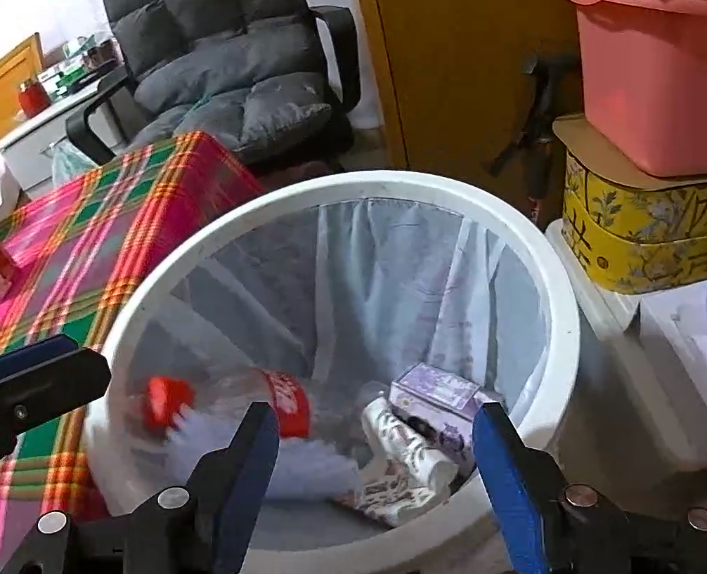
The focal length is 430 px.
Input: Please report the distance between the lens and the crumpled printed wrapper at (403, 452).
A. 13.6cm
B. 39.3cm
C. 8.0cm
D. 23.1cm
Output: D.
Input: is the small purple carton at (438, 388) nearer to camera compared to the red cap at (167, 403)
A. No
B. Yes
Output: A.
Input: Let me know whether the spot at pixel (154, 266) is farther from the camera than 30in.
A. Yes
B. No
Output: B.
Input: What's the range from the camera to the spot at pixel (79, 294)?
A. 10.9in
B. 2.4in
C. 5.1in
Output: A.
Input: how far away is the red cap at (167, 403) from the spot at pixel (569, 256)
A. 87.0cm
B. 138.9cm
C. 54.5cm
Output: C.
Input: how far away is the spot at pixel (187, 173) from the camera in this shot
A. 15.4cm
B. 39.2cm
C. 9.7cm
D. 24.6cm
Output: B.
